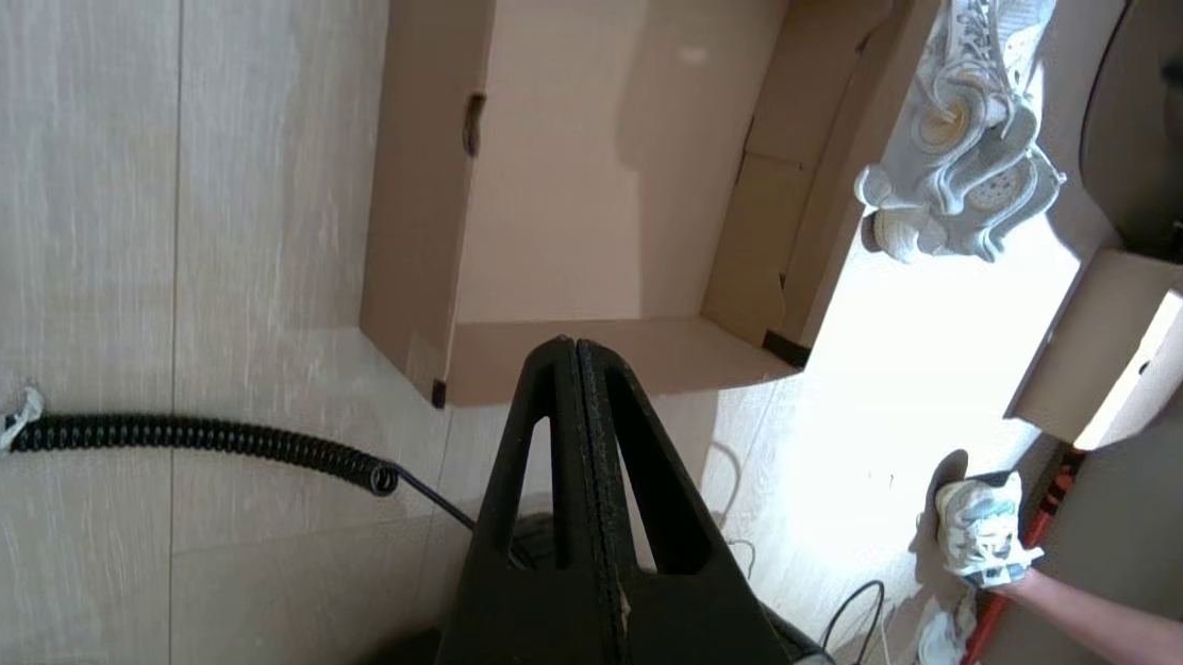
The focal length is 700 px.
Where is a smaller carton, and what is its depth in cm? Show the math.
Pixel: (1098, 351)
Opposite edges: (1070, 445), (1171, 262)
Size in pixels = √((1171 − 1070)² + (445 − 262)²) = 209 px
True size ≈ 29.9 cm
Depth = focal length × true size / size in pixels = 700 × 29.9 / 209 = 100.1 cm
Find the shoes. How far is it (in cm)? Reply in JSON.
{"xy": [961, 159], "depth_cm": 57.4}
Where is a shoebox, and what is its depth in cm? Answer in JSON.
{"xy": [578, 159], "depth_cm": 50.8}
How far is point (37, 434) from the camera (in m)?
0.393
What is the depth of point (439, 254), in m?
0.371
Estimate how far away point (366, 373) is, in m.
0.505
